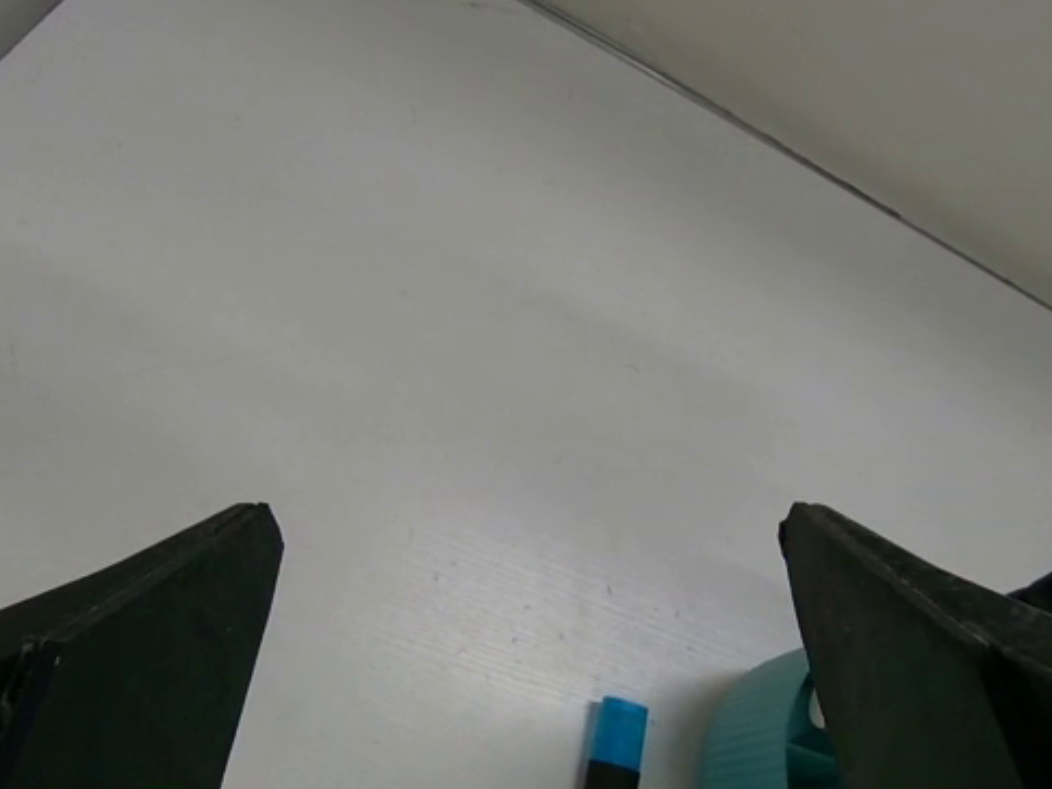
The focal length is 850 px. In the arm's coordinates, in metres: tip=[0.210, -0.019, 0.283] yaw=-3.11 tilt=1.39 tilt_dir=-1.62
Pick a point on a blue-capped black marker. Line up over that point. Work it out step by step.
Blue-capped black marker: at (617, 746)
Spot straight below the gripper: (316, 739)
Gap right in the image ≈ 0.143 m
Gap up in the image ≈ 0.000 m
Image right, in the arm's axes = (cos(yaw), sin(yaw)) = (cos(-3.11), sin(-3.11)) = (-1.000, -0.032)
Image up, in the arm's axes = (-sin(yaw), cos(yaw)) = (0.032, -1.000)
Move = gap right * image right + gap up * image up = 0.143 * (-1.000, -0.032) + 0.000 * (0.032, -1.000) = (-0.143, -0.005) m
New position = tip + move = (0.210, -0.019) + (-0.143, -0.005) = (0.067, -0.024) m
Length of the move = sqrt((-0.143)^2 + (-0.005)^2) = 0.143 m
Lined up already (within 0.02 m)? 0.143 >= 0.02, so no
